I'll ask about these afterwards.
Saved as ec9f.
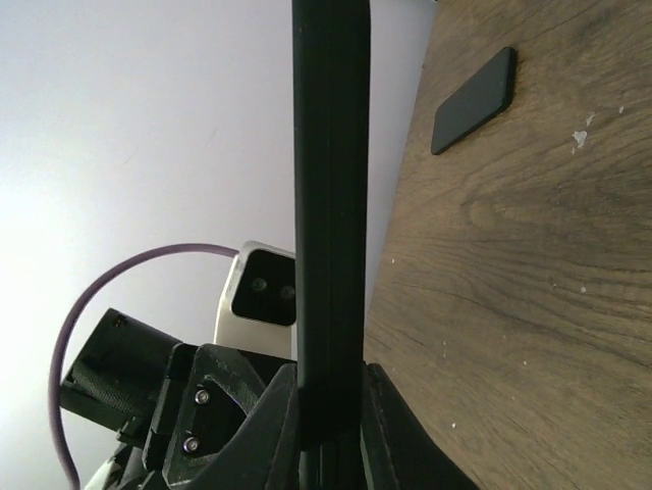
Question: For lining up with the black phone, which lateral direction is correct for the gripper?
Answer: Right

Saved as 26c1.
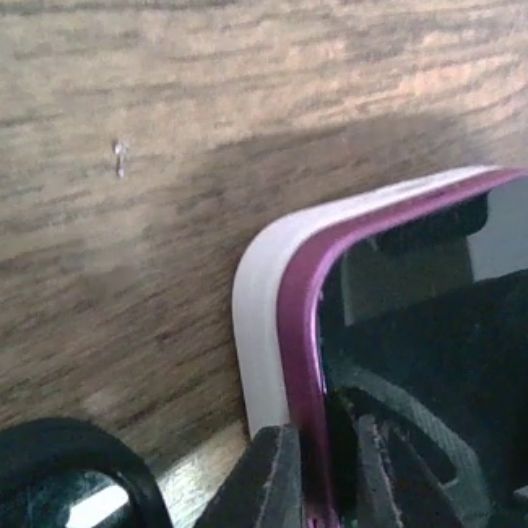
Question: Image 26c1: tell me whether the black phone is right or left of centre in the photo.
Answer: Left

